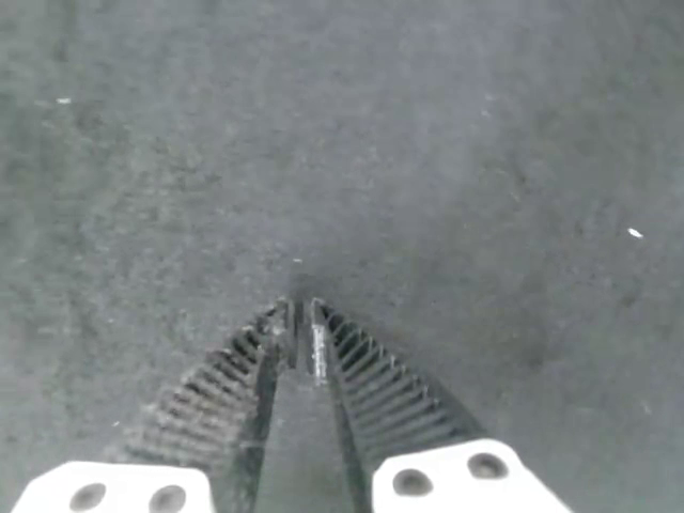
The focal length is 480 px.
how far between the spot at <320, 208> and the spot at <296, 408>
Report lengths in cm. Format: JSON
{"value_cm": 5.4}

how far between the spot at <259, 370> and the spot at <665, 198>
Report lengths in cm. Format: JSON
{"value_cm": 10.9}

how far between the spot at <452, 174> and the spot at <387, 77>
Report lengths in cm. Format: JSON
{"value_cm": 2.8}

is the camera less than 4cm away from the spot at <199, 438>
Format: JSON
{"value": false}

distance from camera to the spot at <320, 208>? Report lengths in cm. Format: JSON
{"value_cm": 11.8}

Could you estimate how far the spot at <452, 174> is from the camera? Report lengths in cm. Format: JSON
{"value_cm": 11.8}

From where the camera sits, does the spot at <665, 198> lie nearer than the spot at <259, 370>? Format: JSON
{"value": false}

How far off is the spot at <387, 77> from whoever took this picture? Report lengths in cm. Format: JSON
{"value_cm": 11.0}

